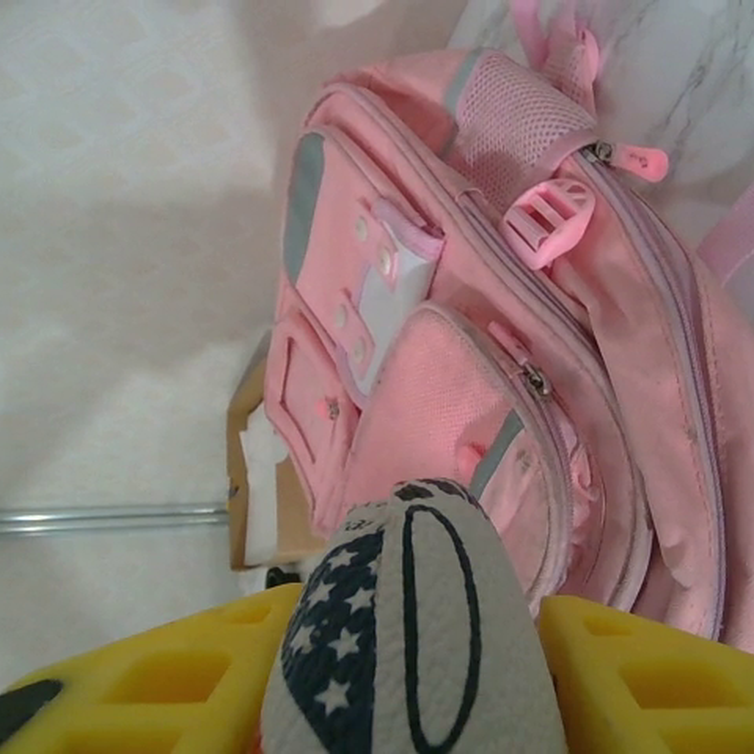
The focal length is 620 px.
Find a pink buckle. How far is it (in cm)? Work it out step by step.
Position in the image: (544, 223)
Endpoints: (514, 251), (585, 187)
Apparent size = √((585 - 514)² + (251 - 187)²) = 96 px
True size ≈ 3.8 cm
Distance from the camera = focal length × true size / apparent size = 620 × 3.8 / 96 = 24.5 cm
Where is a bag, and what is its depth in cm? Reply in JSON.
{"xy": [498, 325], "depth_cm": 25.4}
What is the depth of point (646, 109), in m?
0.307
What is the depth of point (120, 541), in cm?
98.5
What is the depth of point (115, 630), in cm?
91.1
